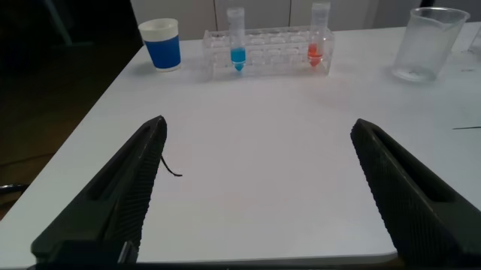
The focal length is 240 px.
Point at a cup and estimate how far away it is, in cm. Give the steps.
Location: (159, 29)
Edge pixels: (157, 18), (162, 71)
Span in pixels = sqrt((162 - 157)^2 + (71 - 18)^2) = 53 px
Physical span ≈ 10.8 cm
Depth = focal length * physical span / span in pixels = 240 * 10.8 / 53 = 48.9 cm
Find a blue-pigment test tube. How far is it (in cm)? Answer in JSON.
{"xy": [236, 12], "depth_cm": 41.6}
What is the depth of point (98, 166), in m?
0.315
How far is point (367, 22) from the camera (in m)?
1.057
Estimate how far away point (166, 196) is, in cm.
27.3
